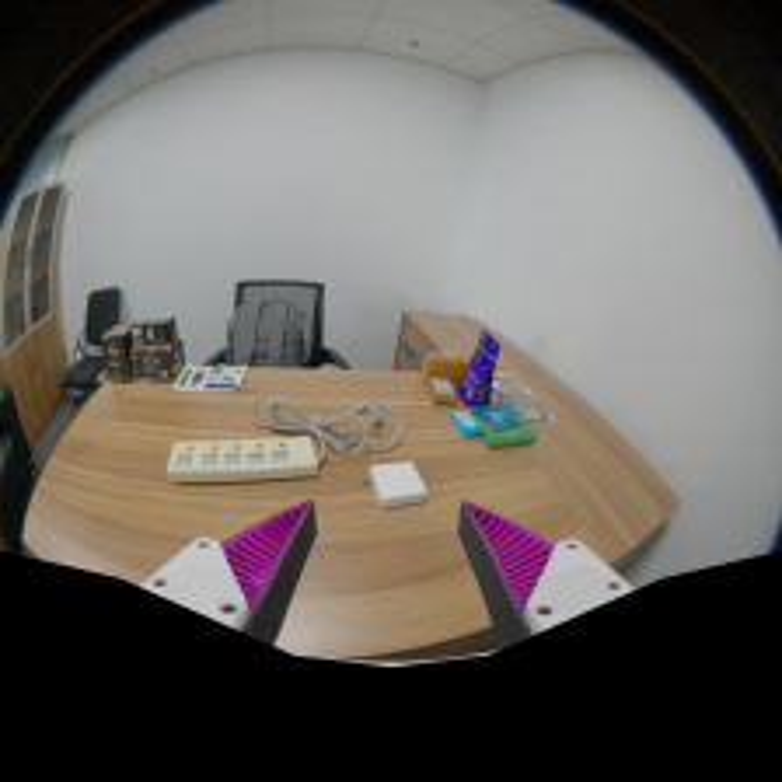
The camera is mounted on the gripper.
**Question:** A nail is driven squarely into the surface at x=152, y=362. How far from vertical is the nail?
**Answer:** 86 degrees

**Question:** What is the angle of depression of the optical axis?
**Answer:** 29 degrees

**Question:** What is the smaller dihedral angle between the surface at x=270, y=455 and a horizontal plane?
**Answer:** 2 degrees

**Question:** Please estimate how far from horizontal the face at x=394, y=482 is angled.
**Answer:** 1 degree

